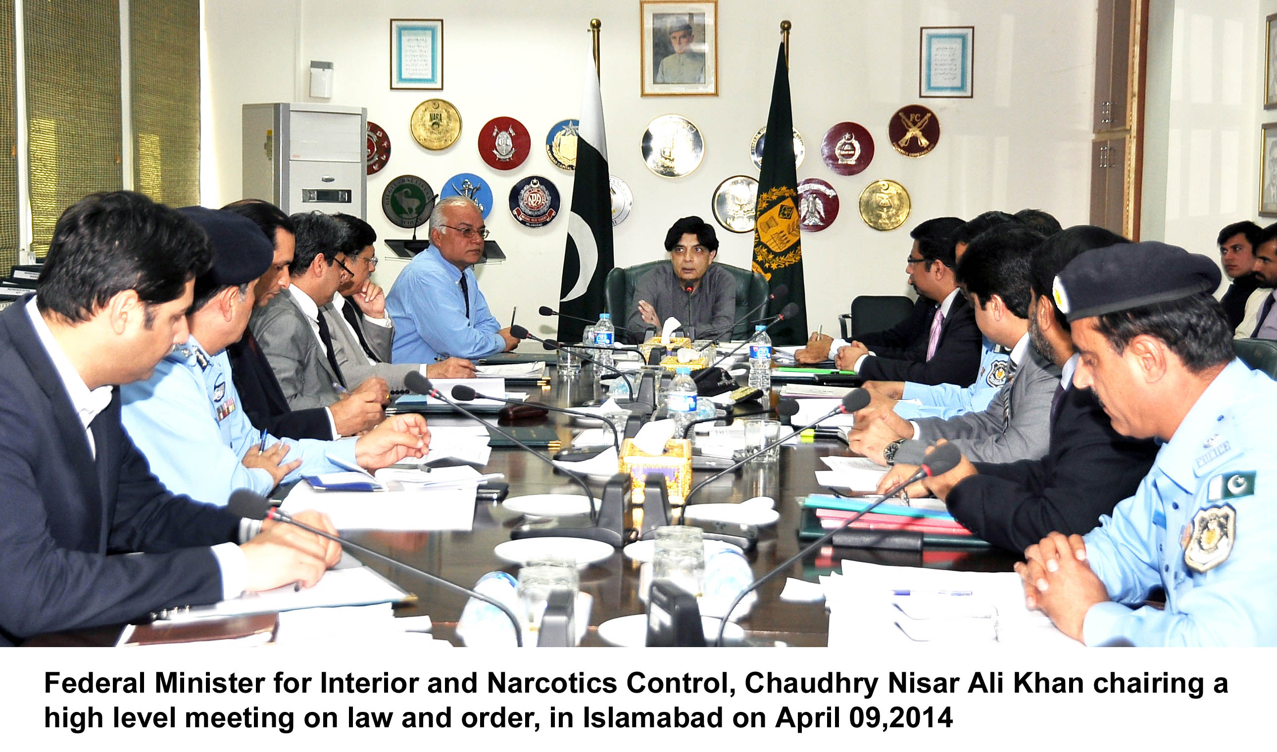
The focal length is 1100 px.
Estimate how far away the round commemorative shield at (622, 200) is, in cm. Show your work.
Edges: (612, 175), (616, 226)
Real size ≈ 30.5 cm
Size in the image = √((616 − 612)² + (226 − 175)²) = 51 px
Depth = focal length × real size / size in the image = 1100 × 30.5 / 51 = 657.8 cm
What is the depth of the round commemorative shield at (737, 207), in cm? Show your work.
Edges: (735, 175), (736, 233)
Real size ≈ 34.2 cm
Size in the image = √((736 − 735)² + (233 − 175)²) = 58 px
Depth = focal length × real size / size in the image = 1100 × 34.2 / 58 = 648.6 cm
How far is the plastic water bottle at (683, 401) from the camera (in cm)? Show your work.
Edges: (682, 365), (682, 437)
Real size ≈ 18.5 cm
Size in the image = 437 − 365 = 72 px
Depth = focal length × real size / size in the image = 1100 × 18.5 / 72 = 282.6 cm
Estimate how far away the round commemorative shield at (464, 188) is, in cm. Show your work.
Edges: (445, 183), (492, 205)
Real size ≈ 31.1 cm
Size in the image = √((492 − 445)² + (205 − 183)²) = 52 px
Depth = focal length × real size / size in the image = 1100 × 31.1 / 52 = 657.9 cm
